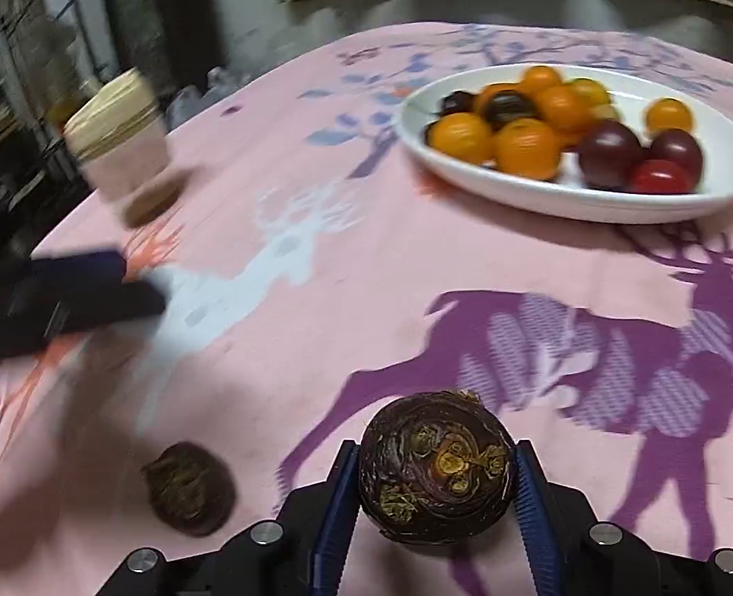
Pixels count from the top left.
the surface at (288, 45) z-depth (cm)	120.1
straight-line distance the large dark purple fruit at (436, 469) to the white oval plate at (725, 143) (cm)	30.8
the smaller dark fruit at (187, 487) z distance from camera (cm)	13.3
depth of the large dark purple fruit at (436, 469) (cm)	9.8
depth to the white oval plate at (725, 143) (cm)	21.6
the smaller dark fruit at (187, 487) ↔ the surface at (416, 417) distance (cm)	8.9
